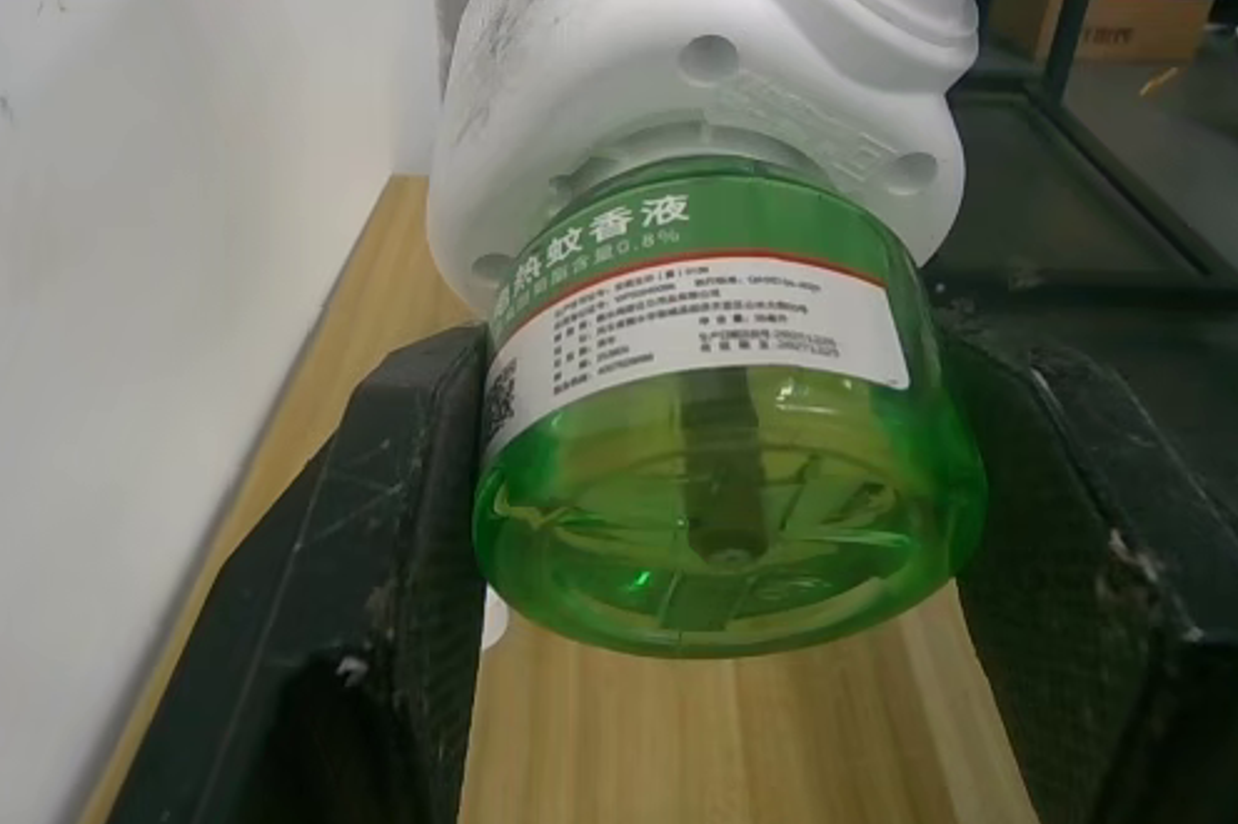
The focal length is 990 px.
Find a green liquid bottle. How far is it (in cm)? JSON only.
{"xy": [797, 505], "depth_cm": 7.0}
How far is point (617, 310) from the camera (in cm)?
7.3
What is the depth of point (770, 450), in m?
0.066
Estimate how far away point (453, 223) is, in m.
0.106
